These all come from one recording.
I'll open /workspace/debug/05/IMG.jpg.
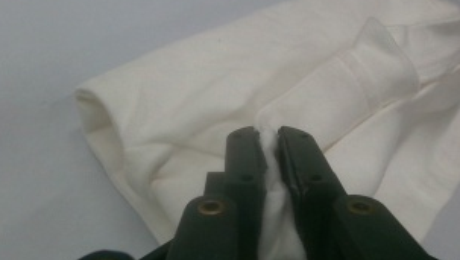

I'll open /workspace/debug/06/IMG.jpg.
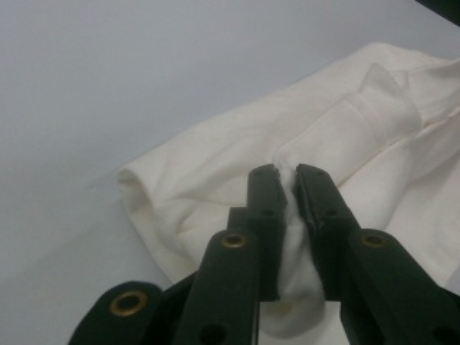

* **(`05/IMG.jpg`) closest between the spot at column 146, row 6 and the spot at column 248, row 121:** the spot at column 248, row 121
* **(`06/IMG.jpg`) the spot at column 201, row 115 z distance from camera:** 23 cm
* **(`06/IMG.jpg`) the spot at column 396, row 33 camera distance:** 38 cm
